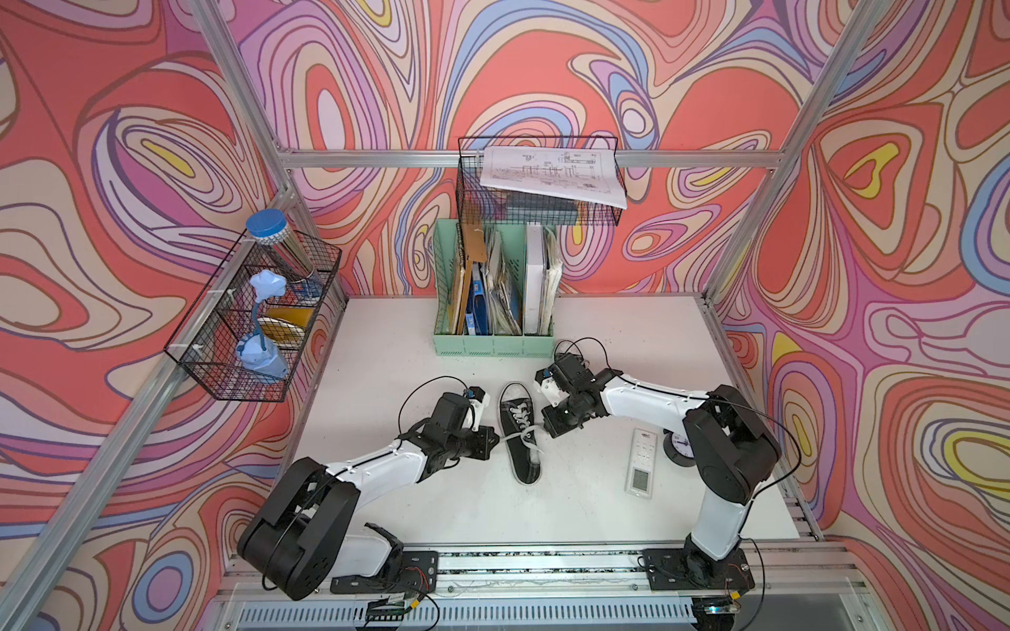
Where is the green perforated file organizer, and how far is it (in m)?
(445, 344), 1.040 m
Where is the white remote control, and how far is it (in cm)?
(639, 471), 85.8 cm
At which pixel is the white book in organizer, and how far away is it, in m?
(530, 327), 1.101 m
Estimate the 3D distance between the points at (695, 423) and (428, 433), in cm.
44.8
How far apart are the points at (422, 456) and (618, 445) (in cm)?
50.7
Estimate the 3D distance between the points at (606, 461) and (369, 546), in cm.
53.7
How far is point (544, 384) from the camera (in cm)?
86.1
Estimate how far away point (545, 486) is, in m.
0.861
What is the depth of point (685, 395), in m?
0.556
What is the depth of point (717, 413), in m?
0.544
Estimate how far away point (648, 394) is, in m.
0.595
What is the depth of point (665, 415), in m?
0.562
